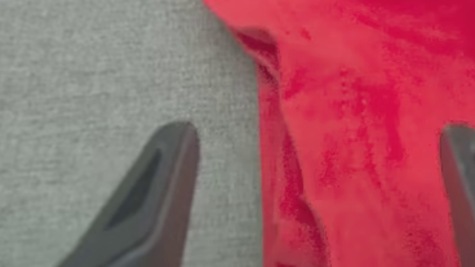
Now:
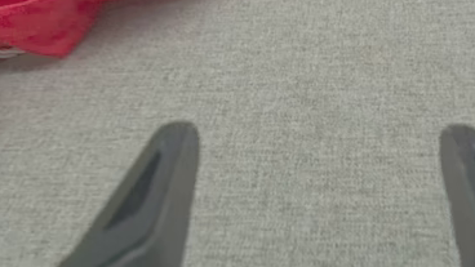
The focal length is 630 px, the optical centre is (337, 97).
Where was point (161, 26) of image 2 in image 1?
out of view
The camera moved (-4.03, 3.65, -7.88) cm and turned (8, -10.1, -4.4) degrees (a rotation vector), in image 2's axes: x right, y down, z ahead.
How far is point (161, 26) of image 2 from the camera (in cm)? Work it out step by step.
Match in image 1: out of view, so can't triangulate
Depth by eye ≈ 26.0 cm
